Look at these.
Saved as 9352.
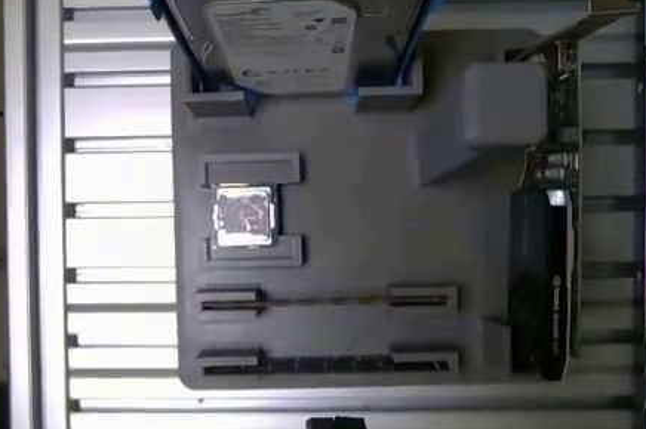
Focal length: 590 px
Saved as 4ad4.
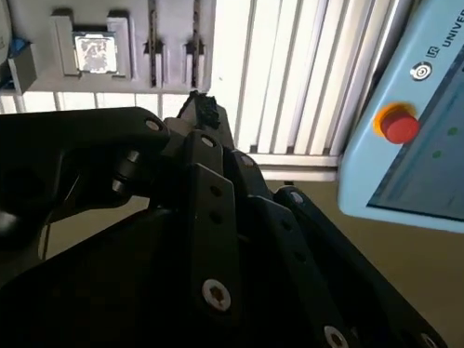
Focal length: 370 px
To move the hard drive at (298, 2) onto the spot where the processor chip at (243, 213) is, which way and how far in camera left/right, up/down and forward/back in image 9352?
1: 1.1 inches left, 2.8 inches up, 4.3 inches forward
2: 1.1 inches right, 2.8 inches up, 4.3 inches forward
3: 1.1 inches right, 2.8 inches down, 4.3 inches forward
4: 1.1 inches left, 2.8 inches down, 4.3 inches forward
4
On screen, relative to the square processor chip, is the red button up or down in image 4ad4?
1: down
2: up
1
